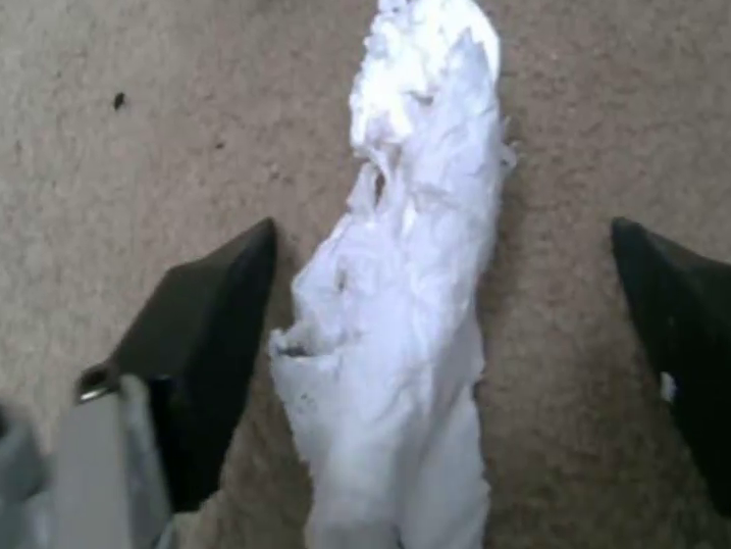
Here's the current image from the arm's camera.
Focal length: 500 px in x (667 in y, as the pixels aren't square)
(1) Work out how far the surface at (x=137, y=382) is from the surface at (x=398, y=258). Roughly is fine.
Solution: 2 inches.
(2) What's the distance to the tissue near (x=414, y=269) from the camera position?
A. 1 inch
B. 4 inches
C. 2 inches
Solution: B
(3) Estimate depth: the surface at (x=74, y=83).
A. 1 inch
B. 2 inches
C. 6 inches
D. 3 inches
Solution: C
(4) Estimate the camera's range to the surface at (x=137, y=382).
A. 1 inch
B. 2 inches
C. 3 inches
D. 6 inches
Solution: C
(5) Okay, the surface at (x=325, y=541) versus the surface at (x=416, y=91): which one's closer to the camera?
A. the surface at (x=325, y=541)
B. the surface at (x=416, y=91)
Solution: A
